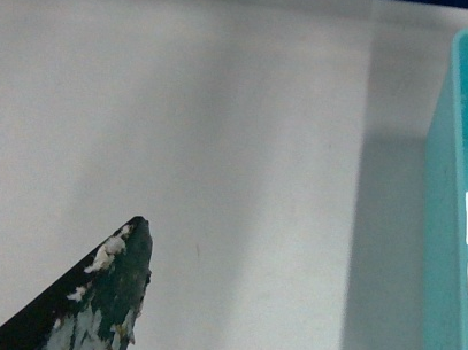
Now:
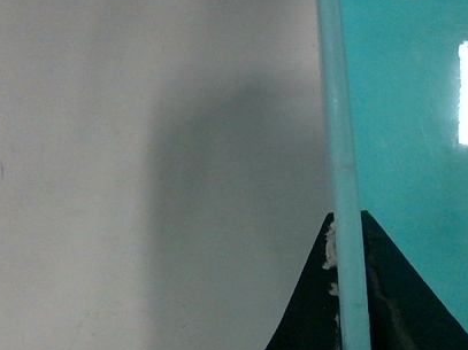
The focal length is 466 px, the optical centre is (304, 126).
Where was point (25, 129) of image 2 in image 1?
[217, 214]
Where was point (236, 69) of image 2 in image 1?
[394, 168]
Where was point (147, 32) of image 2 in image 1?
[314, 131]
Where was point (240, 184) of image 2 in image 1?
[409, 277]
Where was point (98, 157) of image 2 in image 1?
[281, 244]
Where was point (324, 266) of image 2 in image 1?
on the gripper
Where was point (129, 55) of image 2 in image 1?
[300, 151]
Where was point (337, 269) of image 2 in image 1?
on the gripper
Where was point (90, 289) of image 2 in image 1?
out of view
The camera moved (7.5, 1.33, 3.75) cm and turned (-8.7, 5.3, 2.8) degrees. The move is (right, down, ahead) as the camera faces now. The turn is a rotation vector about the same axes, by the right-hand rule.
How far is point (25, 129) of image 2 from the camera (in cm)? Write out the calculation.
Same point in image 1: (217, 214)
Lens distortion: small
Corrected for the turn = (217, 214) rotated by (8.7, -5.3, -2.8) degrees = (176, 148)
Shift in x = 176 - 25 = 151 px
Pixels from centre = 176 - 304 = -128 px
Depth = (focal length · move right - pixels from centre · move ahead) / shift = (466 · 7.5 - (-128) · 3.75) / 151 = (3495 - (-480)) / 151 = 3975 / 151 = 26.3 cm
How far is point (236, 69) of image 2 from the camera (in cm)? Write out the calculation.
Same point in image 1: (394, 168)
Lens distortion: small
Corrected for the turn = (394, 168) rotated by (8.7, -5.3, -2.8) degrees = (350, 94)
Shift in x = 350 - 236 = 114 px
Pixels from centre = 350 - 304 = 46 px
Depth = (focal length · move right - pixels from centre · move ahead) / shift = (466 · 7.5 - 46 · 3.75) / 114 = (3495 - 172.5) / 114 = 3322.5 / 114 = 29.1 cm
